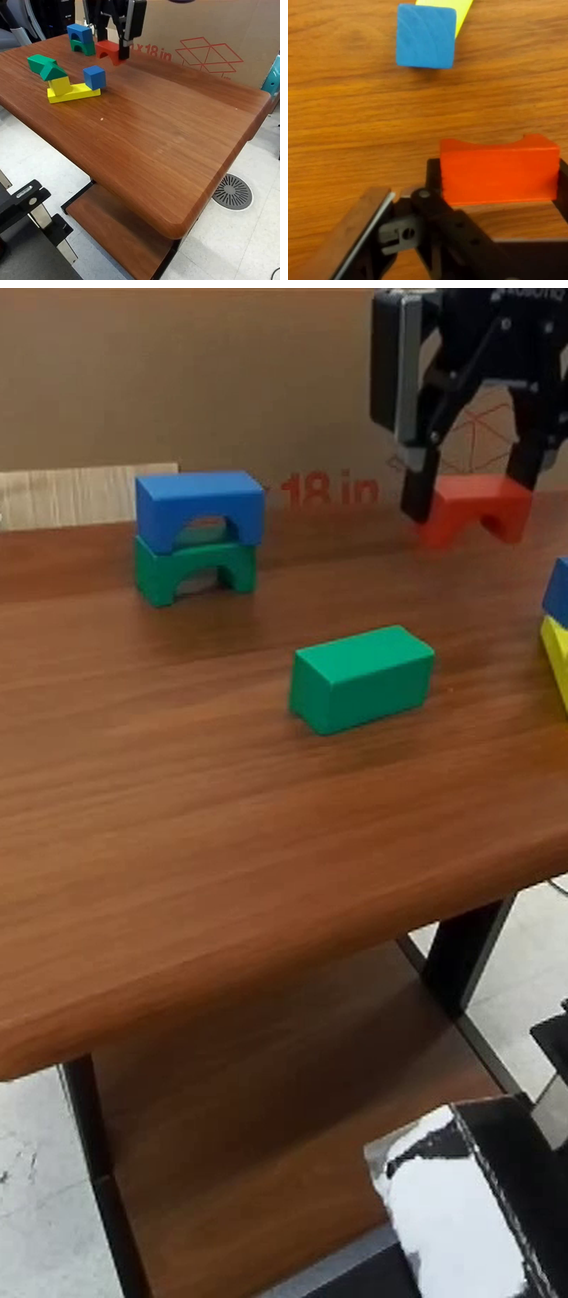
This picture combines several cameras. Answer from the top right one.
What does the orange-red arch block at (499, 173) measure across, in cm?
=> The orange-red arch block at (499, 173) is roughly 3.0 centimetres across.
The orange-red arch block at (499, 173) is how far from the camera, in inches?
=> The range from the camera to the orange-red arch block at (499, 173) is 5.7 inches.
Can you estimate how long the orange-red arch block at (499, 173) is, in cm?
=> The longest side of the orange-red arch block at (499, 173) is approximately 5.9 centimetres.
